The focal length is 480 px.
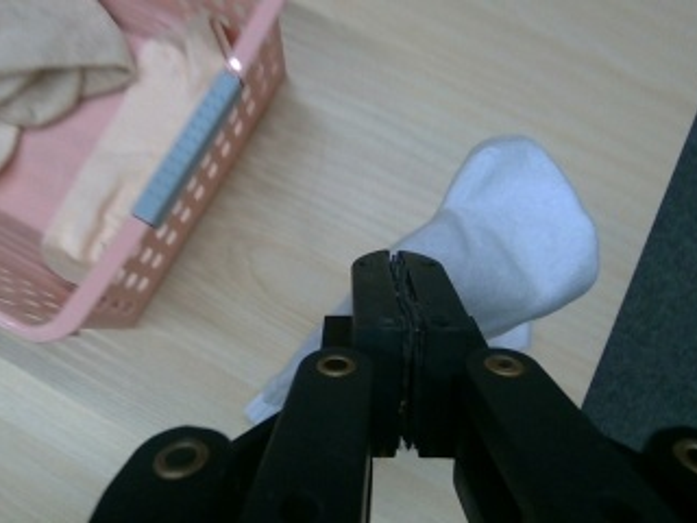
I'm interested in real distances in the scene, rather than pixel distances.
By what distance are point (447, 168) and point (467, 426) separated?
0.802 ft

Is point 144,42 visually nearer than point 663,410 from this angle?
Yes

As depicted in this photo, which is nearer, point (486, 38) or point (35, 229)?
point (35, 229)

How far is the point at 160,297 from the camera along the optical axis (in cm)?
28.2

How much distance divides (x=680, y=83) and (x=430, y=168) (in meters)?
0.180

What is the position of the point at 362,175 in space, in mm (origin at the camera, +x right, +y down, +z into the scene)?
(9, -54, 298)

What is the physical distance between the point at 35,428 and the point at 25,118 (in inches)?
7.33

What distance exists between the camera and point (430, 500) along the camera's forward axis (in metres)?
0.261

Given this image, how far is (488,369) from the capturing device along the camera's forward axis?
0.071 meters

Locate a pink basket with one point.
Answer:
[3, 271]

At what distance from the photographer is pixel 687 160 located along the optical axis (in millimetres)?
977

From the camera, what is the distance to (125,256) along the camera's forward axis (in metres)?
0.202

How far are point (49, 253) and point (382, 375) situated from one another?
26.3cm

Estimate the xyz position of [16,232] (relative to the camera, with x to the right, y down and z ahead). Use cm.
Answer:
(-20.2, -1.8, 28.8)

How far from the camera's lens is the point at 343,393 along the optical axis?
66 mm

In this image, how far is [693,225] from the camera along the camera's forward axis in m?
0.950

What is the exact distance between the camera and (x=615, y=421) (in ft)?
2.891

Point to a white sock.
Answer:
[510,229]

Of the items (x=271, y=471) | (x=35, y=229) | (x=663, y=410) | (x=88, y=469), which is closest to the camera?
(x=271, y=471)
